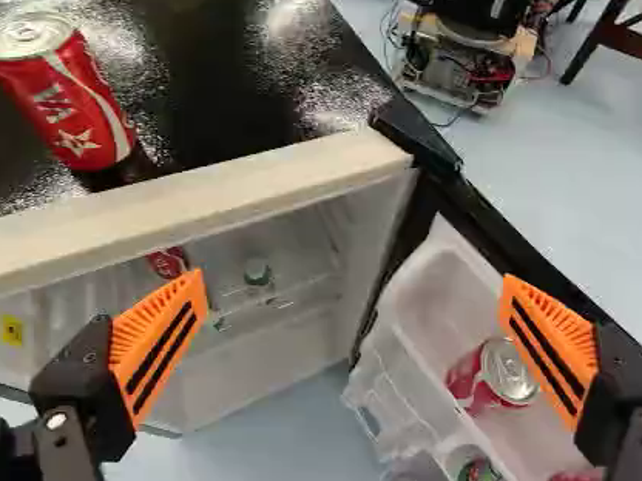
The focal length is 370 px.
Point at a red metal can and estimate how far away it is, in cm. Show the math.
Pixel: (36, 53)
Edges: (27, 114), (95, 63)
Apparent span = √((95 - 27)² + (114 - 63)²) = 85 px
Real span ≈ 5.9 cm
Depth = focal length × real span / apparent span = 370 × 5.9 / 85 = 25.7 cm
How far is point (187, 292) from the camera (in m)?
0.16
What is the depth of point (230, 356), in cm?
82.0
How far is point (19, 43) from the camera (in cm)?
23.9
